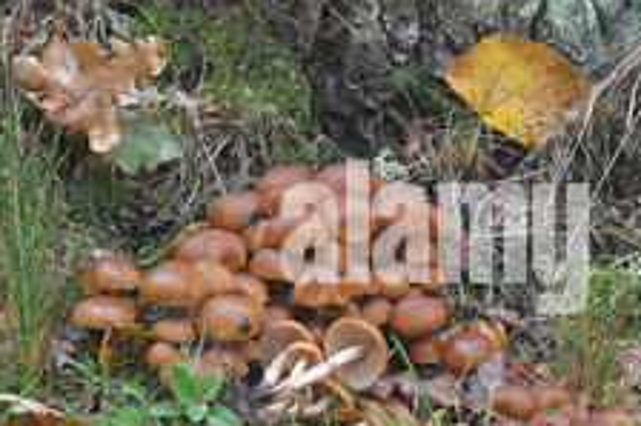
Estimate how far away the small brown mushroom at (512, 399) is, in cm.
328.1
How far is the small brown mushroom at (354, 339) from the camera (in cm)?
343.6
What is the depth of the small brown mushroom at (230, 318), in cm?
331.4
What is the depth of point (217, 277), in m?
3.37
